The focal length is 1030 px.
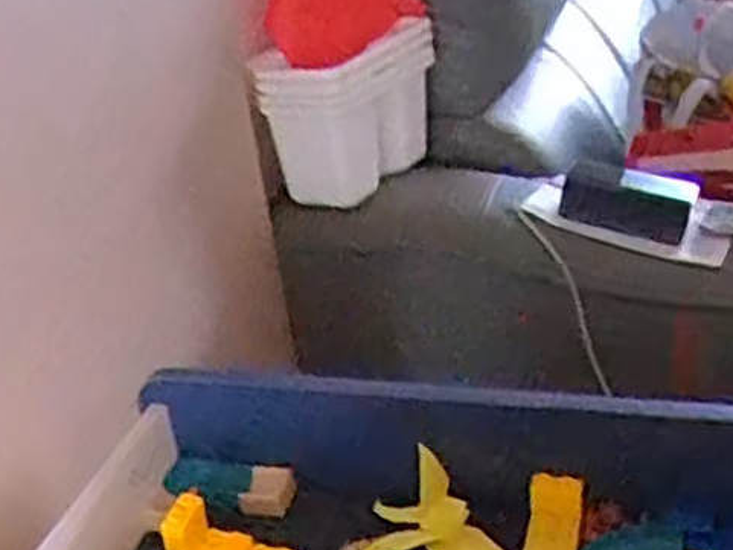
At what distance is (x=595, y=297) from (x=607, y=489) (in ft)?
1.509

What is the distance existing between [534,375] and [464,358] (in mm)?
86

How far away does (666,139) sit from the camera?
1.410 metres

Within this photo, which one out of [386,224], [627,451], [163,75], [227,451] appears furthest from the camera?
[386,224]

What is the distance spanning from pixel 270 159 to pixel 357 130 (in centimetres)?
10.8

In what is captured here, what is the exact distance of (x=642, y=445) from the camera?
26.54 inches

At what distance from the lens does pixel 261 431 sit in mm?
767

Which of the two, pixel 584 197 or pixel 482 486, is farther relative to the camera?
pixel 584 197

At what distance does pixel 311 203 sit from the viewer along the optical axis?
119.5 centimetres

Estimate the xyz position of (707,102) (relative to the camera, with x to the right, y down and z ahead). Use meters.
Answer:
(0.436, -0.221, 1.346)

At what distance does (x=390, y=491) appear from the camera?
2.456 feet

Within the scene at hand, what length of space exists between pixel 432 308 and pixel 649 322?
0.246 m

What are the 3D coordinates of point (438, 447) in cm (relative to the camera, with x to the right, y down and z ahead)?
(4.9, 11.8, 71.6)

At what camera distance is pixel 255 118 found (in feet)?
3.696

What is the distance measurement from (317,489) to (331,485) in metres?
0.012

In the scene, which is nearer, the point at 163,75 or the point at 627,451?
the point at 627,451

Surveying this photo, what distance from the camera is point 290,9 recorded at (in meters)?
1.267

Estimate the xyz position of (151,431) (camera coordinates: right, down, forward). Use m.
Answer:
(-0.166, 0.121, 0.794)

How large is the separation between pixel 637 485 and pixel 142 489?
1.146 feet

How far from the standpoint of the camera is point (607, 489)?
2.299 ft

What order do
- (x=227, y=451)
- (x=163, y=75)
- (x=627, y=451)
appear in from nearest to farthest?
(x=627, y=451), (x=227, y=451), (x=163, y=75)

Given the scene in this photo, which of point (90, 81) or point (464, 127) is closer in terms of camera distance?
point (90, 81)

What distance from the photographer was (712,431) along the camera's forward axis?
2.139ft
